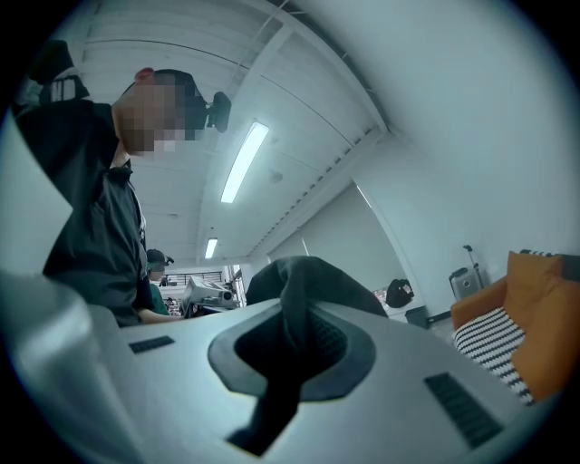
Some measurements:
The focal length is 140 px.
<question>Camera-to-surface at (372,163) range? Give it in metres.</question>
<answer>1.90</answer>
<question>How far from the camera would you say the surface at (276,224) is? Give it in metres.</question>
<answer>3.62</answer>
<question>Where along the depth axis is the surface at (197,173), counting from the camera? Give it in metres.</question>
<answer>1.63</answer>
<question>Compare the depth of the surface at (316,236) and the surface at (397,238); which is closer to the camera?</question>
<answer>surface at (397,238)</answer>
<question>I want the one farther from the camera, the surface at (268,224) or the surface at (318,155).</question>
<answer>surface at (268,224)</answer>
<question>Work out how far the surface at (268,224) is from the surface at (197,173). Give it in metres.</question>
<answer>2.12</answer>
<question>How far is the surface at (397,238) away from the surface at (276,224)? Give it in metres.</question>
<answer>2.75</answer>
